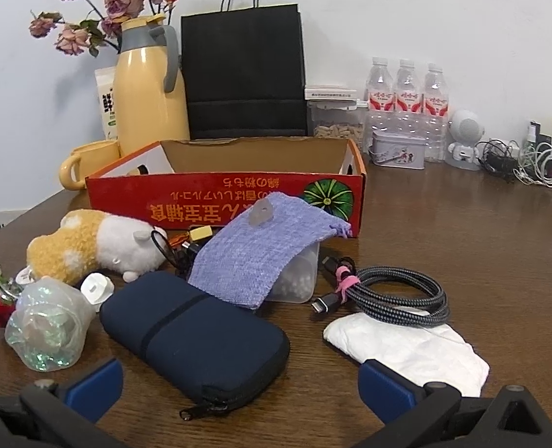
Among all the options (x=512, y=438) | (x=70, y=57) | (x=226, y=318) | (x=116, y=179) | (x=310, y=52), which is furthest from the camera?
(x=70, y=57)

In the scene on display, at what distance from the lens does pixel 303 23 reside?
28.85 inches

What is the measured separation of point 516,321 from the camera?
0.820 ft

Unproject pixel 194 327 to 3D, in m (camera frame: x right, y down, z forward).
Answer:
(-0.049, 0.063, 0.212)

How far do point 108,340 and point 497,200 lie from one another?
60.6 centimetres

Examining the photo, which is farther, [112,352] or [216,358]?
[112,352]

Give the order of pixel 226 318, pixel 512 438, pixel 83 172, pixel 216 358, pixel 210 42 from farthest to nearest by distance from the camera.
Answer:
pixel 210 42
pixel 83 172
pixel 226 318
pixel 216 358
pixel 512 438

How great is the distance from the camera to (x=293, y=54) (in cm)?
65.7

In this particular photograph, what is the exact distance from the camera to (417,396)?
0.298 ft

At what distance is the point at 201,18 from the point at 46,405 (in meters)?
0.777

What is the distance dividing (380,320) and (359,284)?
0.034m

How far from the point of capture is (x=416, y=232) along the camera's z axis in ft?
1.341

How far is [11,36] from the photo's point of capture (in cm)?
79.3

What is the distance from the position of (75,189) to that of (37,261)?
37.7 cm

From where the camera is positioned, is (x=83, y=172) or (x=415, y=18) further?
(x=415, y=18)

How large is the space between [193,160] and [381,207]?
324 millimetres

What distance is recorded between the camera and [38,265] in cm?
26.7

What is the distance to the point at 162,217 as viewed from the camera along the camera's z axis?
40.9 centimetres

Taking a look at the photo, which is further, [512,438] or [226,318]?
[226,318]

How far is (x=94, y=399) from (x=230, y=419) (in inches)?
4.14

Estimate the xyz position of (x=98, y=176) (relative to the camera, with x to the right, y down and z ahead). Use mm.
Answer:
(-223, -67, 421)

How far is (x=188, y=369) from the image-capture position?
186 millimetres

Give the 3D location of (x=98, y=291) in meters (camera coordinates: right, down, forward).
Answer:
(-0.146, 0.053, 0.270)
